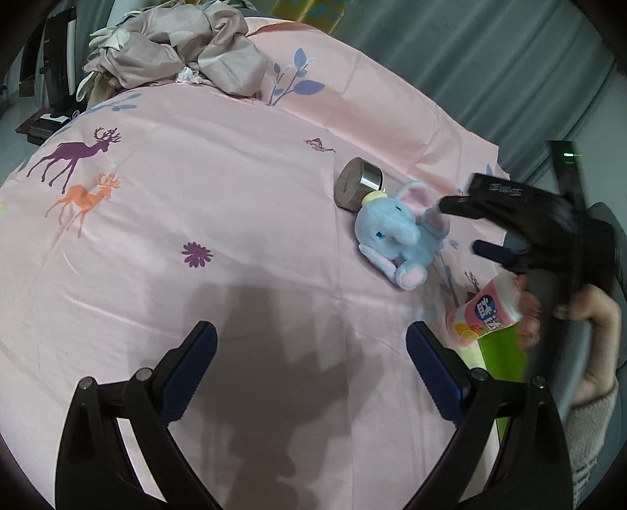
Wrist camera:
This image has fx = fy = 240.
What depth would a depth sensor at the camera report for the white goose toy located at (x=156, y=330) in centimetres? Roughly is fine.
This image doesn't seem to have a white goose toy in it.
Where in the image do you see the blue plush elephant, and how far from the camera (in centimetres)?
(x=396, y=239), 22 centimeters
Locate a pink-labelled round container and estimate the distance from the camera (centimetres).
(x=486, y=314), 22 centimeters
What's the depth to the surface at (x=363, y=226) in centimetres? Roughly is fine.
Approximately 24 centimeters.
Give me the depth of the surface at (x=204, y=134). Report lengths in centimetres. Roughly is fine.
Maybe 25 centimeters.
